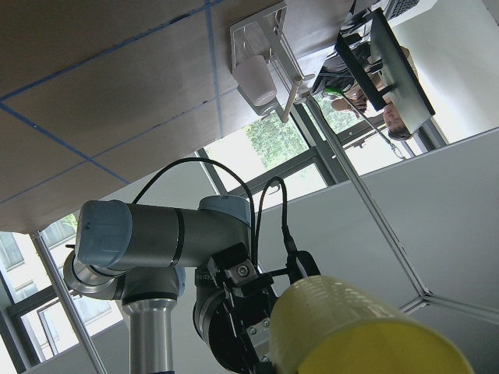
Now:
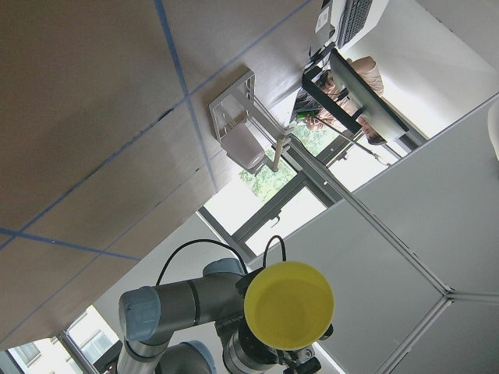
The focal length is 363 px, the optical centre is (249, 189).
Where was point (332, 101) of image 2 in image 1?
[363, 72]
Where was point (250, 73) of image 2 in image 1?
[282, 4]
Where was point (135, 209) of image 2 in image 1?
[130, 122]
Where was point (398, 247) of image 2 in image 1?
[387, 238]
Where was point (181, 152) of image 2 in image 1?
[190, 73]
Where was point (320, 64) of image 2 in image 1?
[360, 31]
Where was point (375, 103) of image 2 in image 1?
[406, 77]
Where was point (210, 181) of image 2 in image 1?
[217, 122]
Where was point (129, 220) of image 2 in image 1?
[122, 132]
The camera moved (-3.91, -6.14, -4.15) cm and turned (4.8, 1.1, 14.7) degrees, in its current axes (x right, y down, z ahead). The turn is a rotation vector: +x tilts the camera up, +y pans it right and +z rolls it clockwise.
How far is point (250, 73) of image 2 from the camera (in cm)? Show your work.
In image 1: (282, 4)
Lens distortion: small
With the camera's turn undone = (282, 4) rotated by (-4.8, -1.1, -14.7) degrees = (232, 39)
Disparity in y = 39 - 73 = -34 px
Pixels from centre = 39 - 189 = -150 px
Depth = (focal length × move down - pixels from centre × move ahead) / disparity = (363 × (-6.14) - (-150) × (-4.15)) / (-34) = (-2228.82 - 622.5) / (-34) = -2851.32 / (-34) = 83.9 cm
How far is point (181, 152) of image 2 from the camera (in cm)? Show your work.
In image 1: (190, 73)
Lens distortion: small
With the camera's turn undone = (190, 73) rotated by (-4.8, -1.1, -14.7) degrees = (161, 124)
Disparity in y = 124 - 152 = -28 px
Pixels from centre = 124 - 189 = -65 px
Depth = (focal length × move down - pixels from centre × move ahead) / disparity = (363 × (-6.14) - (-65) × (-4.15)) / (-28) = (-2228.82 - 269.75) / (-28) = -2498.57 / (-28) = 89.2 cm
